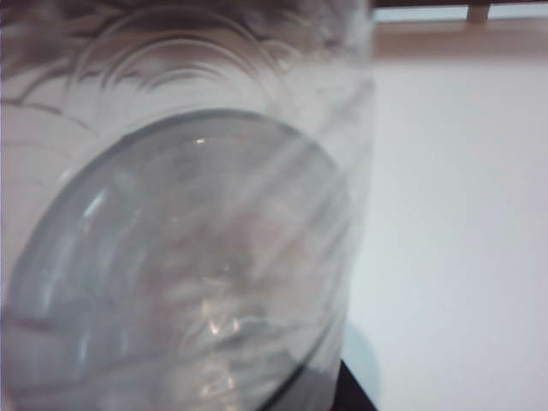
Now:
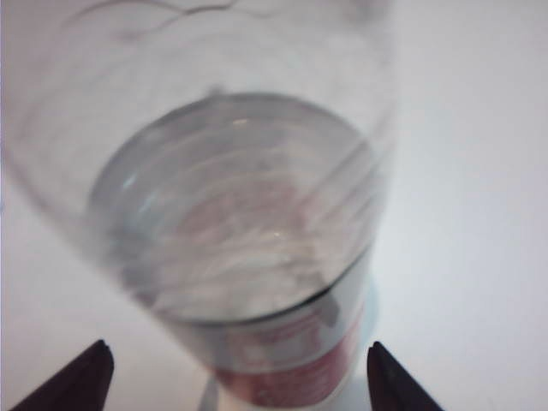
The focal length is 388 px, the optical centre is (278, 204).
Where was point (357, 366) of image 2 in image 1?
out of view
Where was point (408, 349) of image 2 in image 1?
out of view
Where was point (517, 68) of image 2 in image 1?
[490, 148]
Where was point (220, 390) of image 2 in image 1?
out of view
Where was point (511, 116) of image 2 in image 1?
[490, 194]
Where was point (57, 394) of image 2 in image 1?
on the gripper
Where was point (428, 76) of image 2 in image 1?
[407, 160]
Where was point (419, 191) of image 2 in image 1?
[409, 274]
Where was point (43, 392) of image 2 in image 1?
on the gripper
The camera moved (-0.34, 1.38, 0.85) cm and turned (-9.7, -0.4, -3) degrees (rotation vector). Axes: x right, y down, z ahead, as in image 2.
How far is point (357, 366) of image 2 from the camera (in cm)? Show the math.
Same point in image 1: out of view, so can't triangulate
Estimated depth ≈ 17.9 cm
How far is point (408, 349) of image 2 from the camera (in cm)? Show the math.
Same point in image 1: out of view, so can't triangulate
Estimated depth ≈ 18.2 cm
